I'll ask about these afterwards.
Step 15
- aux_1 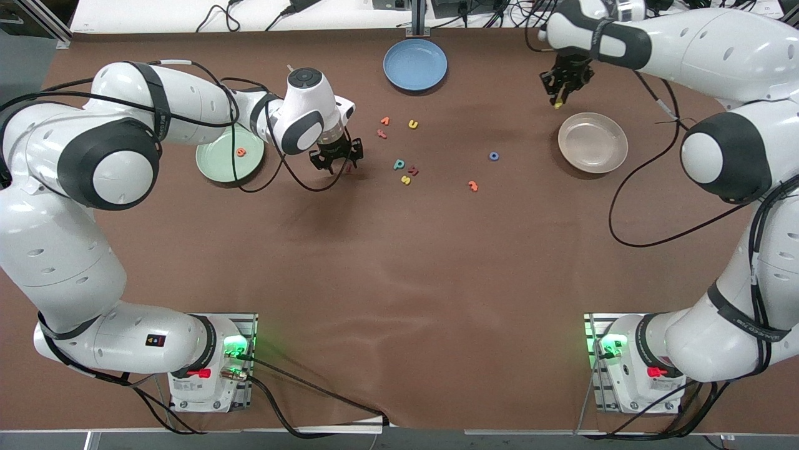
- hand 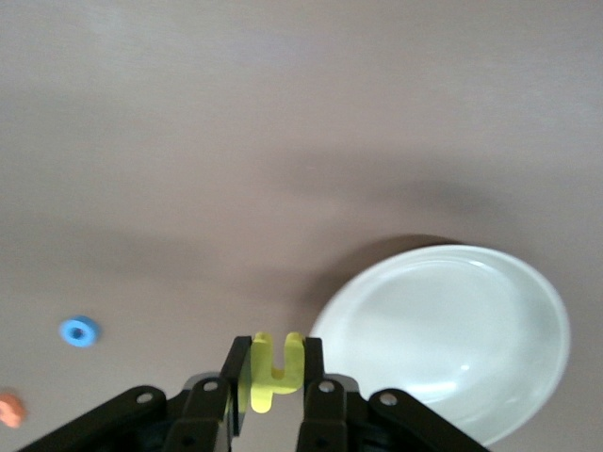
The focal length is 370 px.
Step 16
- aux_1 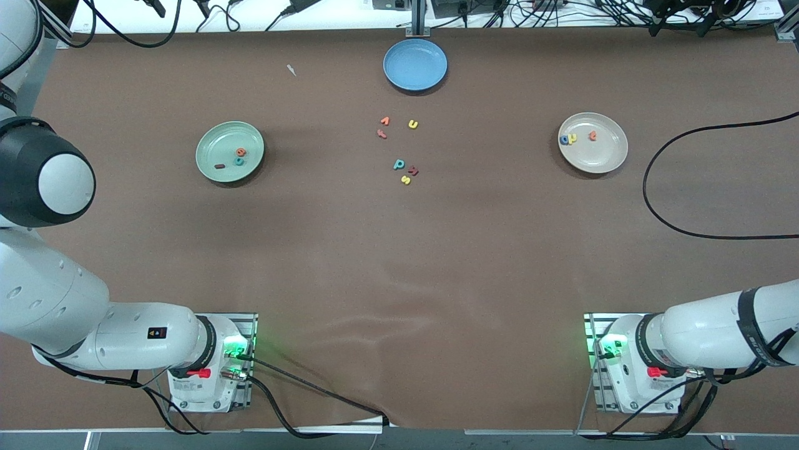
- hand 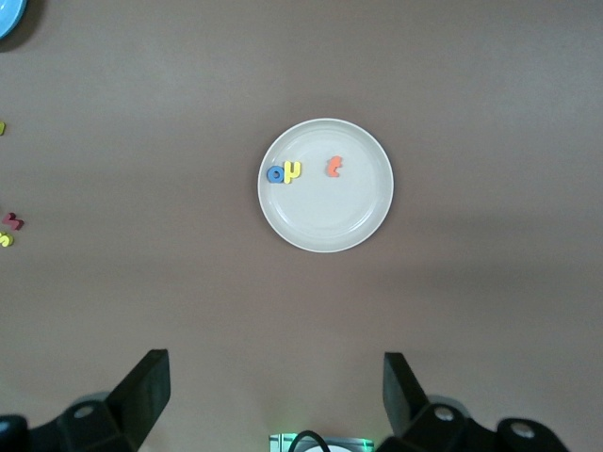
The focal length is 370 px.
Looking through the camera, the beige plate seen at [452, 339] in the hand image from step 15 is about 30 centimetres away.
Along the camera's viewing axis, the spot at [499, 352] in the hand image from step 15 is 30 centimetres out.
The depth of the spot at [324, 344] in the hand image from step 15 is 28 centimetres.
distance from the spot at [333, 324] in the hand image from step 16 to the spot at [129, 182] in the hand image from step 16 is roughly 40 centimetres
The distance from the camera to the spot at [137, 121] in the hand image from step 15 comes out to 24 centimetres.
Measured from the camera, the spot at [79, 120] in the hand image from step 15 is 24 centimetres away.
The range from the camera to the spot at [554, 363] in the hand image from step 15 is 28 centimetres.
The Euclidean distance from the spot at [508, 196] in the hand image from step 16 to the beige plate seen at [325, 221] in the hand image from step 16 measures 28 centimetres.
